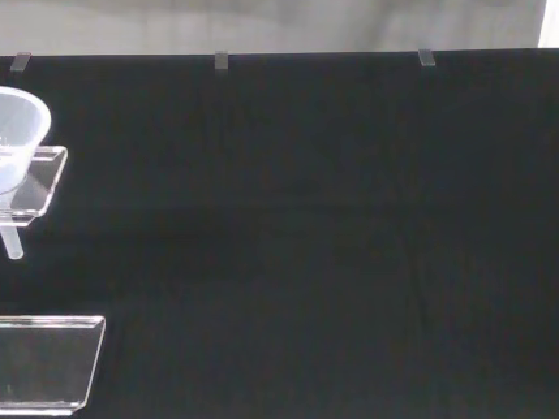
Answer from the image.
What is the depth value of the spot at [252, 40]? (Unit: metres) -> 1.352 m
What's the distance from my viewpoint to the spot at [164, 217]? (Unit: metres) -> 0.782 m
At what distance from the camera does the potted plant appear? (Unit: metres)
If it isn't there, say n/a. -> n/a
